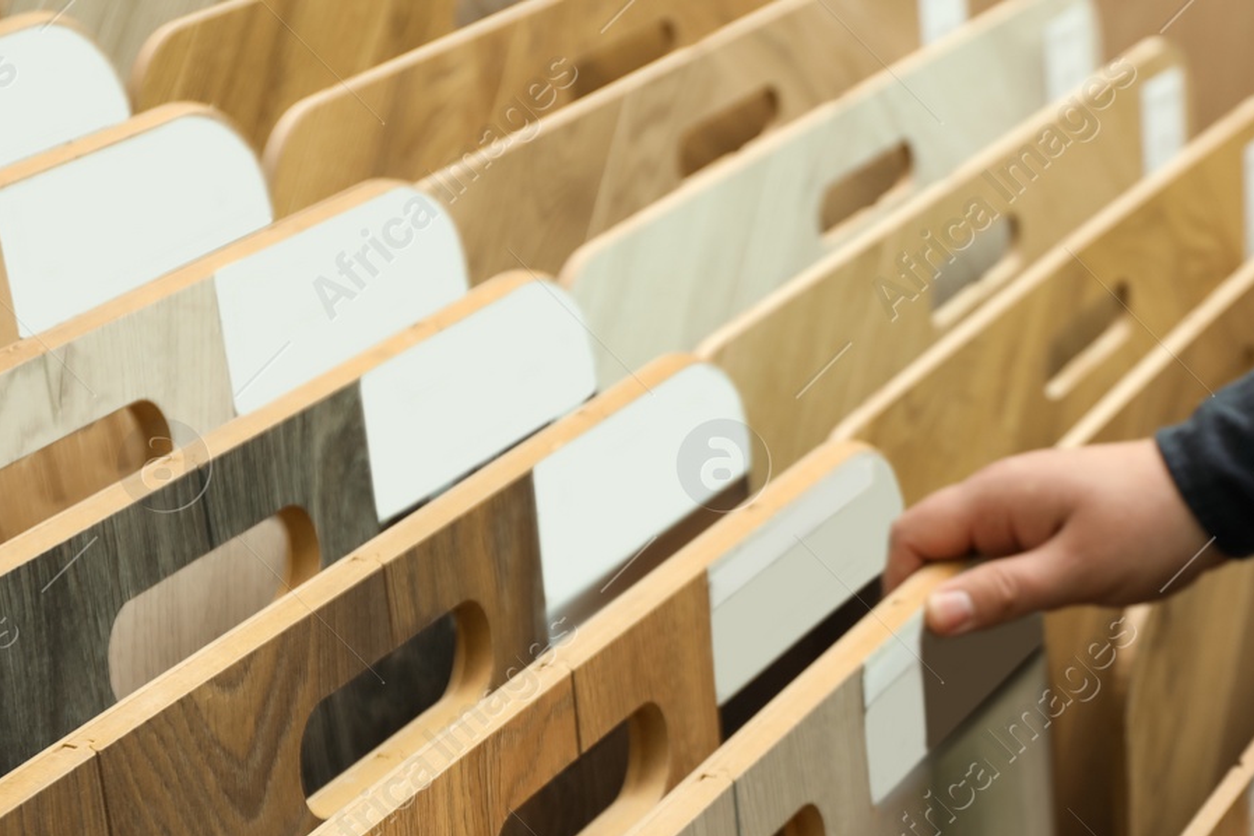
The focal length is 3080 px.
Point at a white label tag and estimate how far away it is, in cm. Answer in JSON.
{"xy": [120, 222], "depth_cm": 155.2}
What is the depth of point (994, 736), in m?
1.661
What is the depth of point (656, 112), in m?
1.827
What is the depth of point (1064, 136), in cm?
195.7
